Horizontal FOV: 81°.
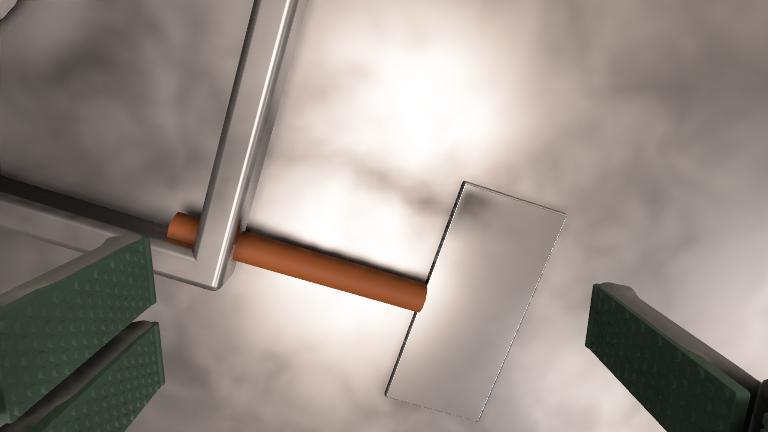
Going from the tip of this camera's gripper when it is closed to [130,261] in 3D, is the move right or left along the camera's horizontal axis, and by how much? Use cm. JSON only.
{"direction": "left", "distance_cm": 8.2}

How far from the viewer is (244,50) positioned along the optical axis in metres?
0.263

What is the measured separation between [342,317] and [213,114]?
0.565 ft

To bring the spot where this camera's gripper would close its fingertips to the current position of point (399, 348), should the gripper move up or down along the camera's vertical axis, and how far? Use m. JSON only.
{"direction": "down", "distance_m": 0.066}

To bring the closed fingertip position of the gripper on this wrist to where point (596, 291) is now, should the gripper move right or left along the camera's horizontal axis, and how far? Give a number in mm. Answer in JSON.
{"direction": "right", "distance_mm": 83}

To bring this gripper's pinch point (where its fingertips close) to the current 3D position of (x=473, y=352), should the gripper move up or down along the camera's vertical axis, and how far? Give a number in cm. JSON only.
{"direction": "down", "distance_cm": 6.7}

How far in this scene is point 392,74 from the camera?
30.0 centimetres

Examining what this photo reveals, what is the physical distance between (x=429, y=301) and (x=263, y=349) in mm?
133

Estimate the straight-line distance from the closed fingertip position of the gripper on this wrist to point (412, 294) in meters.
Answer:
0.147

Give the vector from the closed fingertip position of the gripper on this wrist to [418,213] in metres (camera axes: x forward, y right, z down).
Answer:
(0.151, 0.028, -0.039)

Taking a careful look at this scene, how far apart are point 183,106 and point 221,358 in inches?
7.47

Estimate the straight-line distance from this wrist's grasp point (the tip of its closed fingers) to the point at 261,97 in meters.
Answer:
0.161

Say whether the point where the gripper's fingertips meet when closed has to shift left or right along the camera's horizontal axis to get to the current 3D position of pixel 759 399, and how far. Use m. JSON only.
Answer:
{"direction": "right", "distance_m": 0.092}

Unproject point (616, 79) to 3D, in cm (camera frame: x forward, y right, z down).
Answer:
(30.4, 15.7, -9.2)

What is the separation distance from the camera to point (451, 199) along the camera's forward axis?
1.054 feet

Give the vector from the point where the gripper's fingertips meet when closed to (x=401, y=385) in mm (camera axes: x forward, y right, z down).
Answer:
(177, 17, 94)

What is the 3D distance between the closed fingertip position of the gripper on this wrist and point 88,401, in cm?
9.4

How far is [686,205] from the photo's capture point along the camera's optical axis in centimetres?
32.6

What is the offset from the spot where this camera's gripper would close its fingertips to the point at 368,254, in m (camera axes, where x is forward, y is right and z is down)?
(0.158, -0.008, -0.009)

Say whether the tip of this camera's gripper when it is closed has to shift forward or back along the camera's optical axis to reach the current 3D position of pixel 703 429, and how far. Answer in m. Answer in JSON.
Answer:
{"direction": "back", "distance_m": 0.056}
